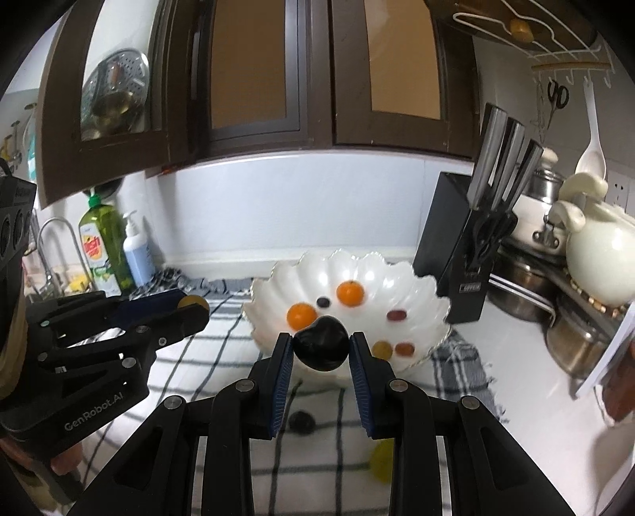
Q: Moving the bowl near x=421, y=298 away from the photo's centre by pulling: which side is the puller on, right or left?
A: right
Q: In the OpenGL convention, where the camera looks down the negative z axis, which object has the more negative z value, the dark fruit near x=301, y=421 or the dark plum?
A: the dark fruit
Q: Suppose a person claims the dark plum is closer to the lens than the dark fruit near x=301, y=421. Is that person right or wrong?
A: right
